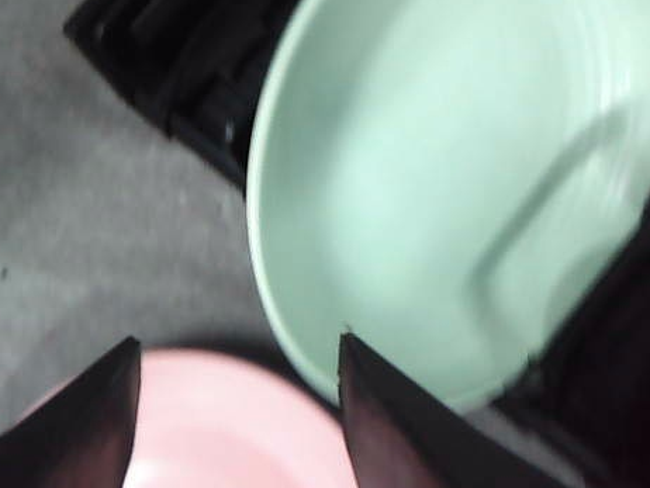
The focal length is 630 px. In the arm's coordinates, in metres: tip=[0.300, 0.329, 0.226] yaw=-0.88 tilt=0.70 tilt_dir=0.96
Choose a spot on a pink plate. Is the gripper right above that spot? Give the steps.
Pink plate: pixel (225, 461)
Where the gripper would land: (297, 374)
Error right in the image ≈ -0.045 m
Error up in the image ≈ -0.037 m
Image right, in the arm's axes = (cos(yaw), sin(yaw)) = (cos(-0.88), sin(-0.88)) = (0.637, -0.771)
Image up, in the arm's axes = (-sin(yaw), cos(yaw)) = (0.771, 0.637)
Move = error right * image right + error up * image up = -0.045 * (0.637, -0.771) + (-0.037) * (0.771, 0.637) = (-0.057, 0.011) m
Goal = tip + move = (0.300, 0.329) + (-0.057, 0.011) = (0.243, 0.340) m
Length of the move = sqrt((-0.057)^2 + 0.011^2) = 0.058 m
Lined up (within 0.02 m)? 0.058 >= 0.02, so no
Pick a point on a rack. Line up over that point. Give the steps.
Rack: pixel (185, 38)
Where the gripper would land: (297, 374)
Error right in the image ≈ -0.060 m
Error up in the image ≈ 0.165 m
Image right, in the arm's axes = (cos(yaw), sin(yaw)) = (cos(-0.88), sin(-0.88)) = (0.637, -0.771)
Image up, in the arm's axes = (-sin(yaw), cos(yaw)) = (0.771, 0.637)
Move = error right * image right + error up * image up = -0.060 * (0.637, -0.771) + 0.165 * (0.771, 0.637) = (0.089, 0.151) m
Goal = tip + move = (0.300, 0.329) + (0.089, 0.151) = (0.389, 0.480) m
Length of the move = sqrt(0.089^2 + 0.151^2) = 0.175 m
Lined up before moving (within 0.02 m)? 0.175 >= 0.02, so no
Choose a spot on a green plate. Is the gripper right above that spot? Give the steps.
Green plate: pixel (464, 138)
Where the gripper would land: (297, 374)
Error right in the image ≈ 0.065 m
Error up in the image ≈ 0.093 m
Image right, in the arm's axes = (cos(yaw), sin(yaw)) = (cos(-0.88), sin(-0.88)) = (0.637, -0.771)
Image up, in the arm's axes = (-sin(yaw), cos(yaw)) = (0.771, 0.637)
Move = error right * image right + error up * image up = 0.065 * (0.637, -0.771) + 0.093 * (0.771, 0.637) = (0.113, 0.009) m
Goal = tip + move = (0.300, 0.329) + (0.113, 0.009) = (0.413, 0.338) m
Length of the move = sqrt(0.113^2 + 0.009^2) = 0.113 m
Lined up (within 0.02 m)? 0.113 >= 0.02, so no
